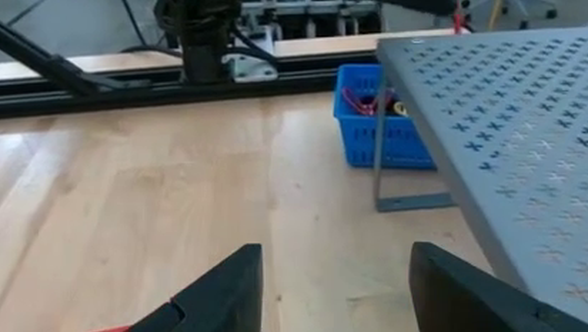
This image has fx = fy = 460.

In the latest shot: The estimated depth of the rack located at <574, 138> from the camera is 7.8 inches.
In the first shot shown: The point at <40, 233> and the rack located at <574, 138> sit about 14.7 inches from each other.
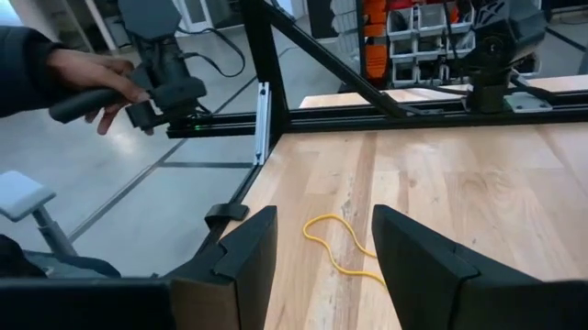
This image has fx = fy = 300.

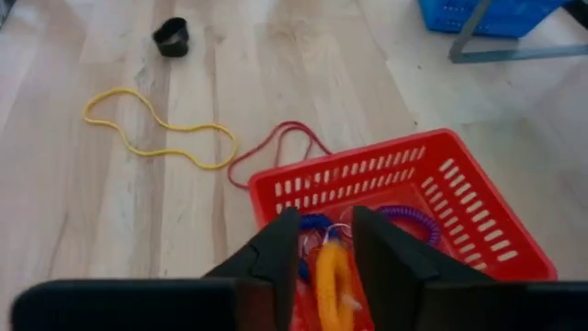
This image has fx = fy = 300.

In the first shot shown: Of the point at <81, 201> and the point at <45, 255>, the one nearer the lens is the point at <45, 255>.
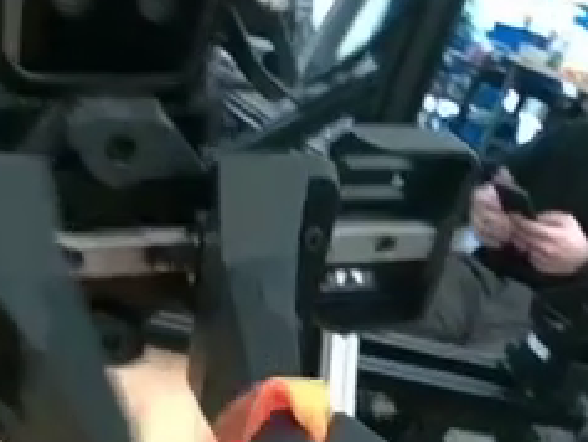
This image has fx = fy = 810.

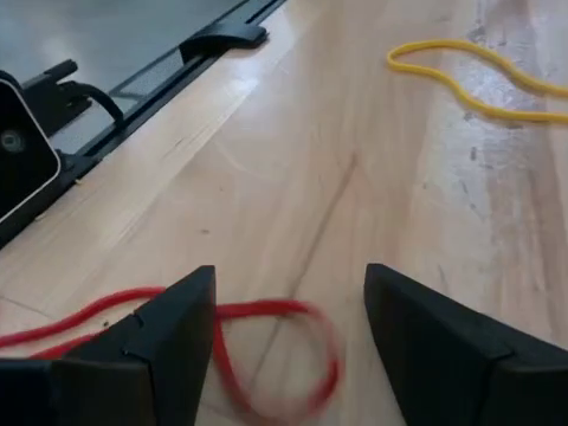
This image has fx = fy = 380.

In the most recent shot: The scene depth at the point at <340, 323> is 4.9 inches.
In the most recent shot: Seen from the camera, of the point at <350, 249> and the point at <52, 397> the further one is the point at <350, 249>.
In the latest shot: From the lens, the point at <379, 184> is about 6.6 inches away.
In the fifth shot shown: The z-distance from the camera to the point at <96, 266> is 5.8 inches.
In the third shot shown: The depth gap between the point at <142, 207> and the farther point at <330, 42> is 4.8 inches.
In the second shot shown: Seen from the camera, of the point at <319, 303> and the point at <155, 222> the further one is the point at <155, 222>.
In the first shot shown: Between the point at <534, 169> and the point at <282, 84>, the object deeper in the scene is the point at <282, 84>.
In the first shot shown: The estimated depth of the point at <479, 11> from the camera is 129.9 inches.
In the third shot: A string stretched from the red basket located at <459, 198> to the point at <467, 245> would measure 1.4 inches.
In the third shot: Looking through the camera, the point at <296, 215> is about 3.8 inches away.
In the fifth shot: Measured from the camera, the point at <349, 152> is 7.2 inches away.
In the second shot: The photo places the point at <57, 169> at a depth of 106.1 inches.
